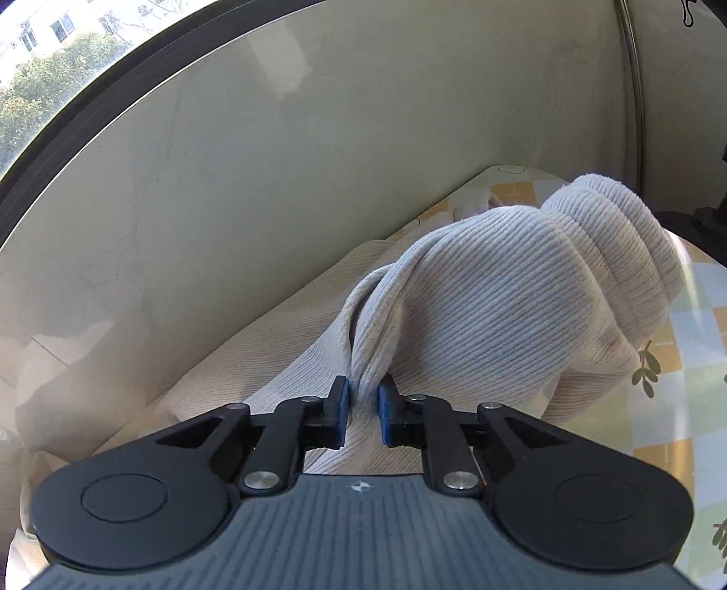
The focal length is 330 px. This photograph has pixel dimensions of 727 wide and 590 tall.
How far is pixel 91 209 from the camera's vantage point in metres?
0.207

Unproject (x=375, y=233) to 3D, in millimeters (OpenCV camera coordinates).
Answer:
(16, -75, 378)

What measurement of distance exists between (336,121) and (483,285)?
243mm

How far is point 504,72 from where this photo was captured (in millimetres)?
337

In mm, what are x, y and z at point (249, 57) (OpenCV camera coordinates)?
(-91, -196, 211)

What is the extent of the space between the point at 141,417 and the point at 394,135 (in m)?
0.437

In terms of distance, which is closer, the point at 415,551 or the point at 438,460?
the point at 415,551

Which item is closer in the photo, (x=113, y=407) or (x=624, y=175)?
(x=113, y=407)

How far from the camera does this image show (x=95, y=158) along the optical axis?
0.619 ft

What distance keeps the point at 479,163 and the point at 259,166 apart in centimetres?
28.3

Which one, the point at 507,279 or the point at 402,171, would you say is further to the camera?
the point at 402,171

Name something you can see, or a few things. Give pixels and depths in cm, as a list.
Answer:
- ribbed beige pants (500, 300): 11.1 cm

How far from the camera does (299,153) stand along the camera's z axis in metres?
0.283

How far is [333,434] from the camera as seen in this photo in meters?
0.088

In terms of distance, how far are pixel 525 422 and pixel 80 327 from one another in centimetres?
36.1

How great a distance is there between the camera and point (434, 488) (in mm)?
54

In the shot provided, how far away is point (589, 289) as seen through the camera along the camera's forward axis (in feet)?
0.327

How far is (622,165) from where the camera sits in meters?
0.648
